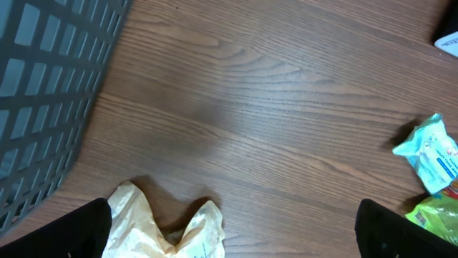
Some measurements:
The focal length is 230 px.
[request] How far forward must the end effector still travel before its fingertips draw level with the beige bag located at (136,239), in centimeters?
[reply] To be level with the beige bag located at (136,239), the gripper must still advance 14.3 cm.
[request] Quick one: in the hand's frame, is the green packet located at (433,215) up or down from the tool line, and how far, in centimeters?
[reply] The up/down move of the end effector in its own frame that lines it up with the green packet located at (433,215) is 21.5 cm down.
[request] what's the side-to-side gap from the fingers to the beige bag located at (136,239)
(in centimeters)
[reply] To be in line with the beige bag located at (136,239), the fingertips should slide 12.7 cm to the left.
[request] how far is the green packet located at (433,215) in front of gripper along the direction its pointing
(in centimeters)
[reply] Counting only the direction the gripper points, the green packet located at (433,215) is ahead of the jaw tips by 20.3 cm.
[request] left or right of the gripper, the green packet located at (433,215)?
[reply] Relative to my fingers, the green packet located at (433,215) is on my right.
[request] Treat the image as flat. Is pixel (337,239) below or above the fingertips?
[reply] Pixel (337,239) appears below the fingertips in the image.
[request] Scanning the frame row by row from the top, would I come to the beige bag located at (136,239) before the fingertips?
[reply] No.
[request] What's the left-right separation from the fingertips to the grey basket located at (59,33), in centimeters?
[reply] Centering the tool tip on the grey basket located at (59,33) calls for a sideways translation of 13.6 cm to the left.
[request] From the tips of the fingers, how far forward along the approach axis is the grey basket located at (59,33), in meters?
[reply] The gripper's remaining advance to be level with the grey basket located at (59,33) is 0.128 m.
